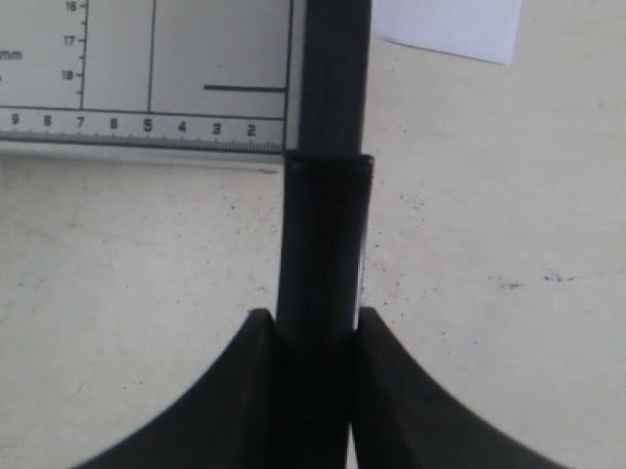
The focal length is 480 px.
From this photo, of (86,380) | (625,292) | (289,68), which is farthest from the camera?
(86,380)

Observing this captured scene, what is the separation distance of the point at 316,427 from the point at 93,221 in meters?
0.119

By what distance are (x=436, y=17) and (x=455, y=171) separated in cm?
5.1

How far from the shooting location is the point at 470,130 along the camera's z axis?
161 millimetres

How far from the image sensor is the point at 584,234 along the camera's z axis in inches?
6.20

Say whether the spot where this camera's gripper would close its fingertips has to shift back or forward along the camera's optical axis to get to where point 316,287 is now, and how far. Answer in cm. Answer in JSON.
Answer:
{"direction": "back", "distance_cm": 2.3}

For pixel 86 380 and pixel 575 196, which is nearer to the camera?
pixel 575 196

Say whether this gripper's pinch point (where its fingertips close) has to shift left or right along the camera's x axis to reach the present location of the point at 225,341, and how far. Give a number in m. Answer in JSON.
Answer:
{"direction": "left", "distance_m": 0.031}

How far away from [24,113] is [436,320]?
14.2 cm

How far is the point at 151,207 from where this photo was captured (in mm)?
175

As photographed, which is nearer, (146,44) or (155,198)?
(146,44)

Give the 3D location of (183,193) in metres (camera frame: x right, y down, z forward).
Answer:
(-0.046, -0.007, 0.173)

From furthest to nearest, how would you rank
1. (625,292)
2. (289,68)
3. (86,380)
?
(86,380) > (625,292) > (289,68)

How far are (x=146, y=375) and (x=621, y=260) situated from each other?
167 mm

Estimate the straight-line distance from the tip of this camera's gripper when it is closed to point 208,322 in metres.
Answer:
0.066

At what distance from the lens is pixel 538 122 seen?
0.518 feet

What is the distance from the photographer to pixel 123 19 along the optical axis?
0.439 feet

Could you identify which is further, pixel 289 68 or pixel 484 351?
pixel 484 351

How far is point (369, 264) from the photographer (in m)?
0.167

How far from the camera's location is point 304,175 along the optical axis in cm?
9.6

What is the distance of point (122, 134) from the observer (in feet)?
0.443

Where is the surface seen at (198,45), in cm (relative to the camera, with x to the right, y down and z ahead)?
(-3.1, -4.6, 13.2)

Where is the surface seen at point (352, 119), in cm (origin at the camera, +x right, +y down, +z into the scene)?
(0.8, -1.9, 9.8)

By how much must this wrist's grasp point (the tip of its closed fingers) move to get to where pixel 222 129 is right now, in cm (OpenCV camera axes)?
(-2.4, -5.5, 1.1)

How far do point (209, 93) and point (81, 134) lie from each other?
0.127ft

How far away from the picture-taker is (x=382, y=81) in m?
0.163

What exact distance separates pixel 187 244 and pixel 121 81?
0.062 m
